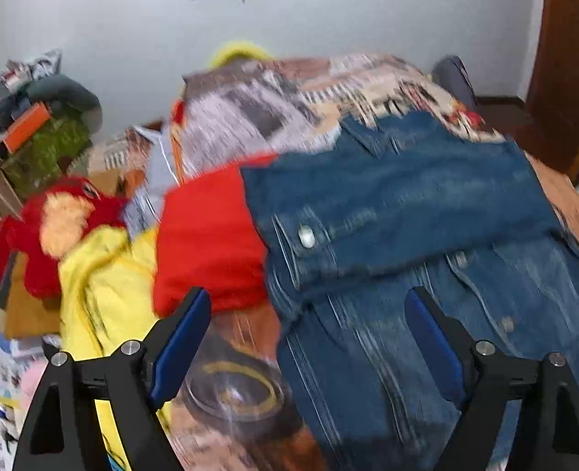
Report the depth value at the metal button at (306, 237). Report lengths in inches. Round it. 12 in.
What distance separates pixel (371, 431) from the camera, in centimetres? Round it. 18 cm.
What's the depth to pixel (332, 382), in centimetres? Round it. 23 cm.
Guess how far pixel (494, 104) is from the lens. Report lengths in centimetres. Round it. 152 cm.
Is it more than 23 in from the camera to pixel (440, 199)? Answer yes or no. No.
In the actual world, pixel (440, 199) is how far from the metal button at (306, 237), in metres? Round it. 0.18 m.
